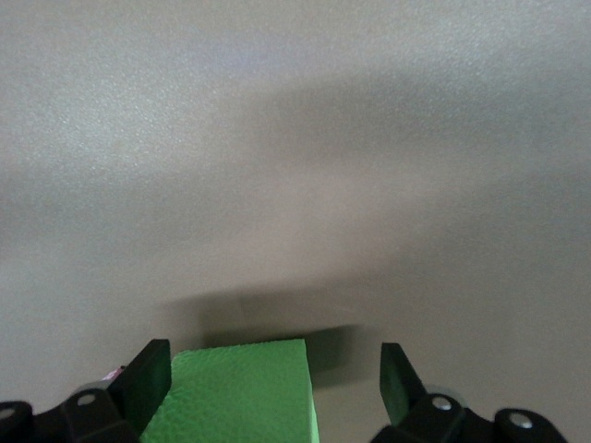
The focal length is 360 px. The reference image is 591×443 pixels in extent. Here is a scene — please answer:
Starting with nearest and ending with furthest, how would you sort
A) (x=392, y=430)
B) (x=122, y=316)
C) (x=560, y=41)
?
(x=392, y=430), (x=560, y=41), (x=122, y=316)

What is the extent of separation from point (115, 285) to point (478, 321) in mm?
165

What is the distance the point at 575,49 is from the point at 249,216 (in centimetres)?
13.7

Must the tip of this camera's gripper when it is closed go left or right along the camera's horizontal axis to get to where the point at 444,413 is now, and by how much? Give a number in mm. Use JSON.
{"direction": "right", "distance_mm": 51}

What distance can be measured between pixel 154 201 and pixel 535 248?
6.38 inches

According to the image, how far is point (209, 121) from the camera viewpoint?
0.450 ft

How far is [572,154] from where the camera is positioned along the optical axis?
14.1 centimetres

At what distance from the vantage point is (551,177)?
5.65 inches

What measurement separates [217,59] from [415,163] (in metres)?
0.085

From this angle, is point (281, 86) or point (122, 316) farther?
point (122, 316)

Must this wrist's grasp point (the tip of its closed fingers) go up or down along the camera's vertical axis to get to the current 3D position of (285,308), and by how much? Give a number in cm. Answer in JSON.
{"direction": "up", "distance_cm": 2.5}

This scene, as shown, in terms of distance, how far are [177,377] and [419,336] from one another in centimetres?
10.8

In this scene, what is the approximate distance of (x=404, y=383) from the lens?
0.385ft

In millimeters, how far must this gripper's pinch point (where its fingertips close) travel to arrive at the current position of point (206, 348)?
33

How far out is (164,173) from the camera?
143 millimetres

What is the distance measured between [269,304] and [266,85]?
0.301 ft

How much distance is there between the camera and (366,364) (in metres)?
0.170

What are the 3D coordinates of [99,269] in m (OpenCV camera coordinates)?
(-0.087, 0.019, 0.155)

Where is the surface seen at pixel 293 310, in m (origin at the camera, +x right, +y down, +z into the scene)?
(-0.002, 0.038, 0.161)

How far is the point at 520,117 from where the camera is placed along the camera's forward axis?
13.7 centimetres

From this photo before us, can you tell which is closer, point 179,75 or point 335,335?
point 179,75

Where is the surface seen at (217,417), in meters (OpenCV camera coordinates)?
(-0.028, 0.066, 0.122)

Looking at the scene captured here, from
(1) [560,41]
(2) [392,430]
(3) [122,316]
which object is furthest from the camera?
(3) [122,316]

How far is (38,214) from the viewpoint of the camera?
0.486 feet

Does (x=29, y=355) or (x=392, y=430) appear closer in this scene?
(x=392, y=430)

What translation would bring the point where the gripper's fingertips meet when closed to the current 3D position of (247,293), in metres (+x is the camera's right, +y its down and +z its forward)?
(-0.012, -0.032, -0.006)

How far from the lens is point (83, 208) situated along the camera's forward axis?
0.483ft
